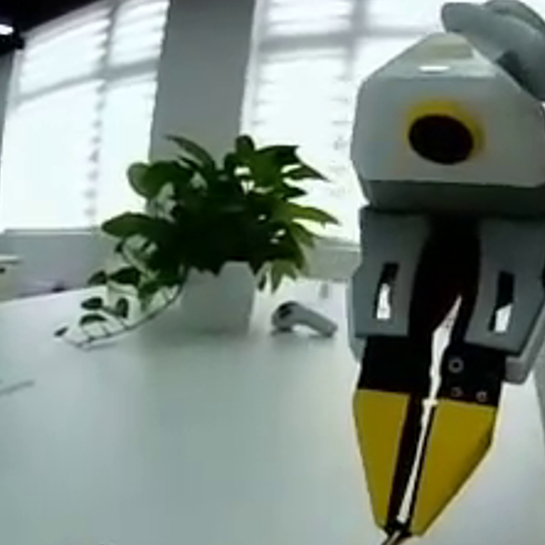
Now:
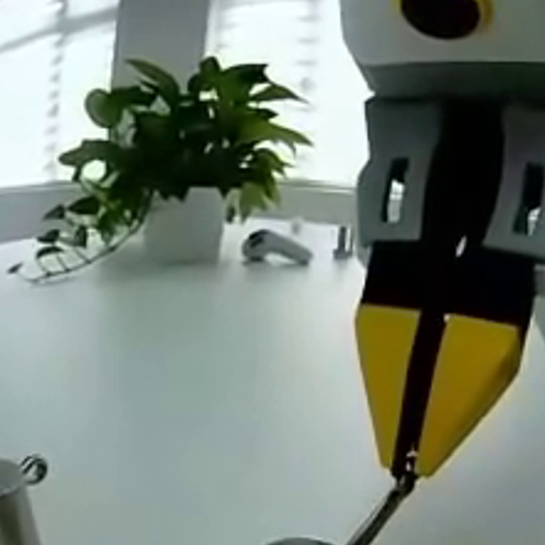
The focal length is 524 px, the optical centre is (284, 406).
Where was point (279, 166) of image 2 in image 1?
[308, 239]
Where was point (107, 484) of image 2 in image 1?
out of view
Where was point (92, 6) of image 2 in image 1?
[134, 54]
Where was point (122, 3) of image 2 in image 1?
[163, 53]
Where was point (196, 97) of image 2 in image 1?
[231, 172]
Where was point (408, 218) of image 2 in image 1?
moved
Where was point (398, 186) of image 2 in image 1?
moved
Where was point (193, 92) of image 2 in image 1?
[229, 168]
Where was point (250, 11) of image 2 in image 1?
[287, 68]
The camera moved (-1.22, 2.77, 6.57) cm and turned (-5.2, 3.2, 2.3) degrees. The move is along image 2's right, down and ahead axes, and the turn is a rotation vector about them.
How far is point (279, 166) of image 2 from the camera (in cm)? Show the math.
Same point in image 1: (308, 239)
Lens distortion: too large to triangulate
Depth ≈ 90.0 cm
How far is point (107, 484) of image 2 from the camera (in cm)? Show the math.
Same point in image 1: out of view, so can't triangulate
Depth ≈ 23.2 cm
